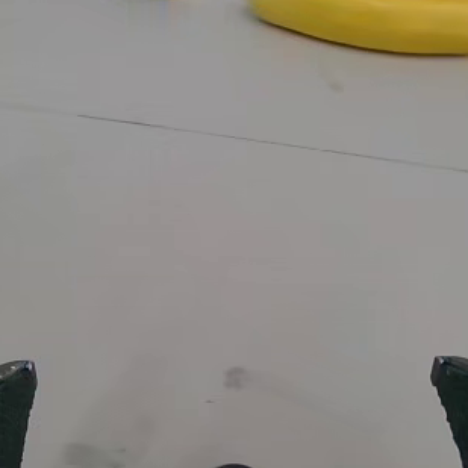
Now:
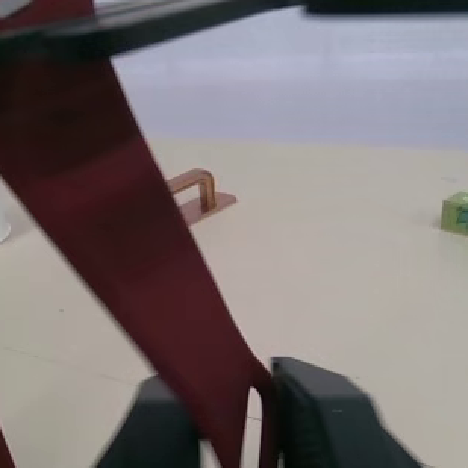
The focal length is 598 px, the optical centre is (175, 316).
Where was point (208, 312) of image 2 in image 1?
out of view
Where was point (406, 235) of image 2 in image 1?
out of view
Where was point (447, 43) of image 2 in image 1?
out of view
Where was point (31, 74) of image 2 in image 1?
out of view
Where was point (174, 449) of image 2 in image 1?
on the gripper
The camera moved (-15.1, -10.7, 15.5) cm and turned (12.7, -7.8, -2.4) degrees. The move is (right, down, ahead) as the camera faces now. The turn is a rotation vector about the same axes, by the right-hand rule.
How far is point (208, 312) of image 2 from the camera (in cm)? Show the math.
In image 1: out of view, so can't triangulate
Estimated depth: about 7.4 cm
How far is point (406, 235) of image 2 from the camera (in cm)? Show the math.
In image 1: out of view, so can't triangulate
Estimated depth: about 40.1 cm
